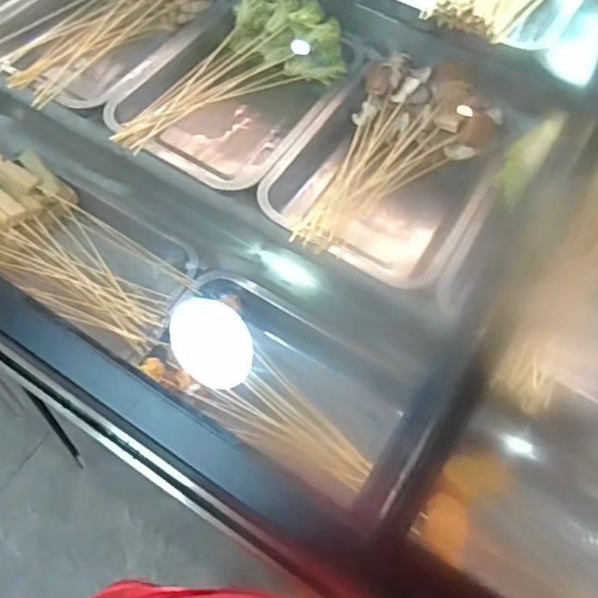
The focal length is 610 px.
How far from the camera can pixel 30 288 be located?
697mm

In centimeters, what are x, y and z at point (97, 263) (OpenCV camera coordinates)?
(-23.8, -4.3, 71.1)

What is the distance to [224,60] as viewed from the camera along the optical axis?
2.462ft

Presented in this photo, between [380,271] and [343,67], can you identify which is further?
[343,67]

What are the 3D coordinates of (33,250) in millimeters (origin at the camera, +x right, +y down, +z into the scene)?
(-315, -58, 710)

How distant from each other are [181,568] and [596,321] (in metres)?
0.967

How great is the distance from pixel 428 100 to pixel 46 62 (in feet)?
1.527

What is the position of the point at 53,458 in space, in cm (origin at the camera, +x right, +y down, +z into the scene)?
(-52.2, 33.4, 131.3)

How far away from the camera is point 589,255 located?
2.198 ft

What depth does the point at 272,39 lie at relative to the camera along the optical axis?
745 mm

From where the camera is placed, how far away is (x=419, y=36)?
739 mm

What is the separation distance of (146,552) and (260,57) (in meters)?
0.984

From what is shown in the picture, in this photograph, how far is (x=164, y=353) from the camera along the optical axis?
665 millimetres

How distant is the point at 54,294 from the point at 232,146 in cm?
27.8

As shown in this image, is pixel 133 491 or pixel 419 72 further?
pixel 133 491

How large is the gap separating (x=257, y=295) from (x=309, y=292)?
11.5 centimetres

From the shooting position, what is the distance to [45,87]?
681mm

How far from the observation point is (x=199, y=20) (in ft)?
2.567

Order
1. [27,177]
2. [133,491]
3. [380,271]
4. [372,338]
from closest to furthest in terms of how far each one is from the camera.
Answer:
[380,271] < [27,177] < [372,338] < [133,491]

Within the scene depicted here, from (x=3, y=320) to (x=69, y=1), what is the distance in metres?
0.432

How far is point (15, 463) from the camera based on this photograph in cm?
131.0

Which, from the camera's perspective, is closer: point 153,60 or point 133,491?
point 153,60

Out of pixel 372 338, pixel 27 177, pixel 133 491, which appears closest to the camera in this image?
pixel 27 177
